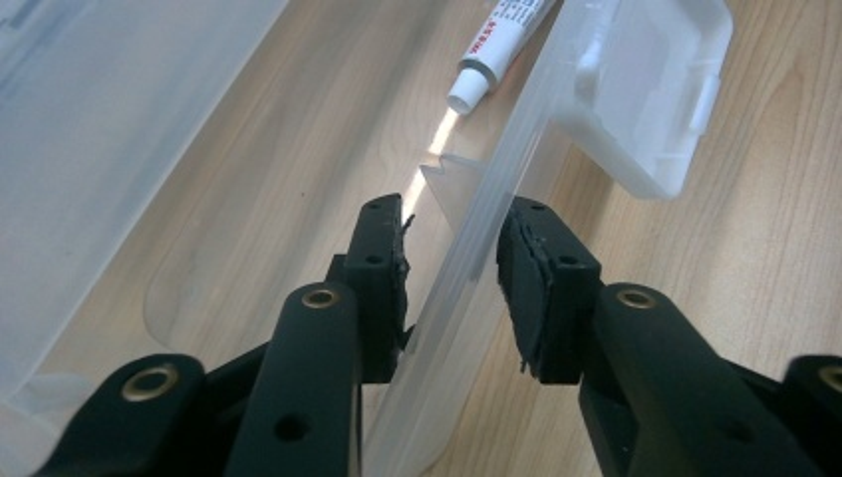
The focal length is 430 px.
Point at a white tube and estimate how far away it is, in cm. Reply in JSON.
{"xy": [483, 72], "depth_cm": 19.5}
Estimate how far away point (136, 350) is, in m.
0.216
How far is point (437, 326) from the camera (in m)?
0.083
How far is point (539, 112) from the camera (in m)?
0.100
